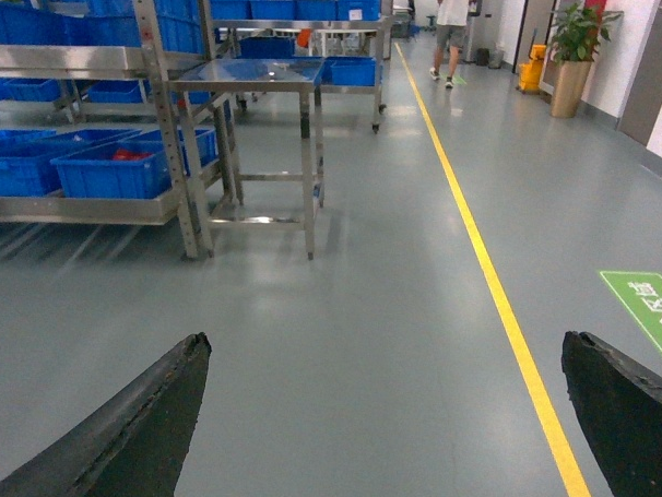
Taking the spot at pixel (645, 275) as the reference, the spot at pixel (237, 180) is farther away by 0.57 m.
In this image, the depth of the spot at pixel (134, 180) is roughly 1.70 m.
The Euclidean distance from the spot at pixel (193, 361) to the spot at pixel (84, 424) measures 0.02 m.
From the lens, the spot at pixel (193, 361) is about 0.09 m away.
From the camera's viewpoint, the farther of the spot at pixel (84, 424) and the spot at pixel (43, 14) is the spot at pixel (43, 14).
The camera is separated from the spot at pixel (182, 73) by 1.88 m.
